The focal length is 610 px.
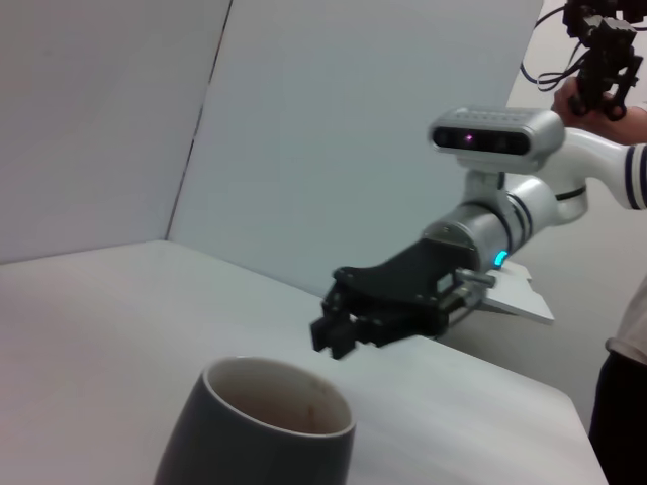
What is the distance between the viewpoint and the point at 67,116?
0.615 meters

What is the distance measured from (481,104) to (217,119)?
357mm

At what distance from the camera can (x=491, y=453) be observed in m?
0.536

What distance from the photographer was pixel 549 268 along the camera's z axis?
2262 millimetres

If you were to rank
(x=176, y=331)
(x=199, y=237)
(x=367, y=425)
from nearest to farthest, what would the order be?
(x=367, y=425), (x=176, y=331), (x=199, y=237)

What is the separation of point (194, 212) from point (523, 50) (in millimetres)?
490

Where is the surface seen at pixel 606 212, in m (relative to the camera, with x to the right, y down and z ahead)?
(1.023, -0.114, 2.197)

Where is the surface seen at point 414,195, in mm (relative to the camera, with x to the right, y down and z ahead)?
(132, -66, 823)

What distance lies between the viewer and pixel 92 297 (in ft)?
1.947

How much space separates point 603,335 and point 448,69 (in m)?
1.784

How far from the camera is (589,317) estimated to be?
2.250 m

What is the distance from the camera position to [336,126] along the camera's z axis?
83.3cm

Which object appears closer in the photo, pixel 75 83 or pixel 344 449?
pixel 344 449

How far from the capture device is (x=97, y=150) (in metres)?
0.678

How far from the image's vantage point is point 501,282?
1872 mm

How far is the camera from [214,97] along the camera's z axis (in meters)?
0.863

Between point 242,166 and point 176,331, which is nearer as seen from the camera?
point 176,331

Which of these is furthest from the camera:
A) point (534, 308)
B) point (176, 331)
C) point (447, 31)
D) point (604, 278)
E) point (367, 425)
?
point (604, 278)

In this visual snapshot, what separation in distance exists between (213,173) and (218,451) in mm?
647

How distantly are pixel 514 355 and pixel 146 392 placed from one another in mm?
2095

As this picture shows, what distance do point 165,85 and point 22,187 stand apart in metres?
0.236

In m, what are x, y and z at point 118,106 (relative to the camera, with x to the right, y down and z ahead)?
(-0.218, -0.153, 0.685)

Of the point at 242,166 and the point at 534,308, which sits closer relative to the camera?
the point at 242,166
